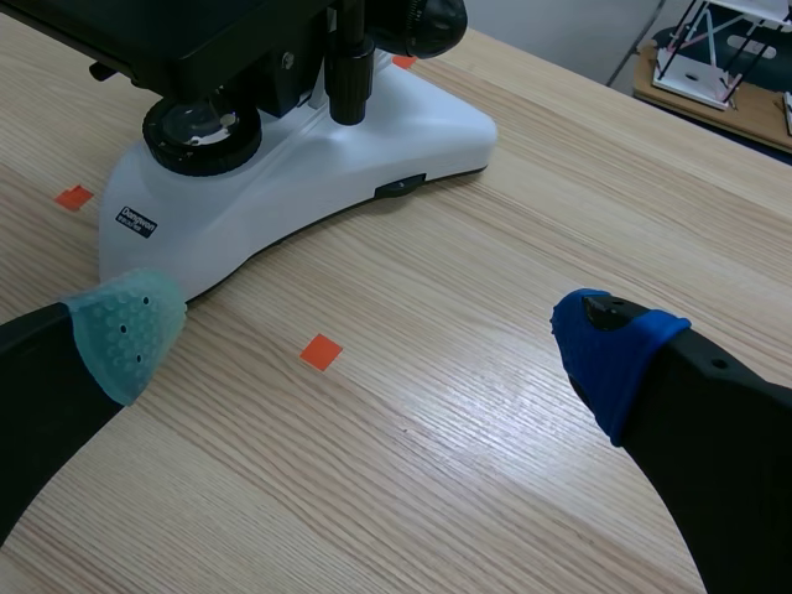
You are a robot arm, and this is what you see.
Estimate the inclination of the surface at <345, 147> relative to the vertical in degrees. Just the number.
62
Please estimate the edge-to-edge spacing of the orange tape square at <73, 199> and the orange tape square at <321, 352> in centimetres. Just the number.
19.6
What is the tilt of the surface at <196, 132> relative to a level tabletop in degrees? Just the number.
7
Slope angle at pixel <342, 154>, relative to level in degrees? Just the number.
33
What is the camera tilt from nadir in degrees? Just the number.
31
